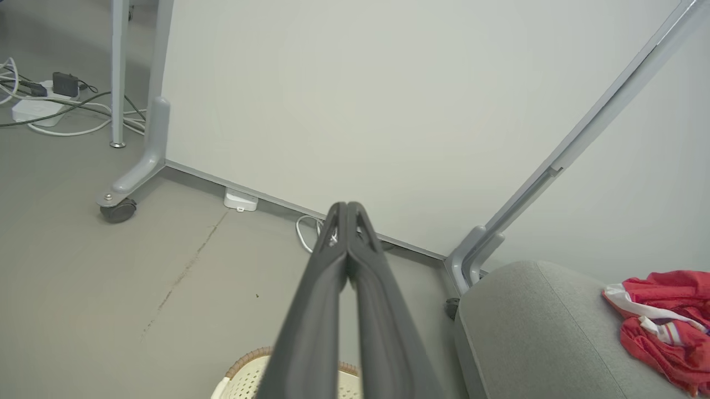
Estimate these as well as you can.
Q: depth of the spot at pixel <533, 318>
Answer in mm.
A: I'd estimate 515 millimetres.
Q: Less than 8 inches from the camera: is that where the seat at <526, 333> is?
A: No.
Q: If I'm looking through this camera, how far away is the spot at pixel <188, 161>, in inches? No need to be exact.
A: Somewhere near 29 inches.
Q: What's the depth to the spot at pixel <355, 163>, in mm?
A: 746 millimetres, roughly.
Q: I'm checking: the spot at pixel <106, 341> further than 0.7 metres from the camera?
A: No.
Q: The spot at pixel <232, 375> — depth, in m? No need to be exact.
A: Approximately 0.34 metres.
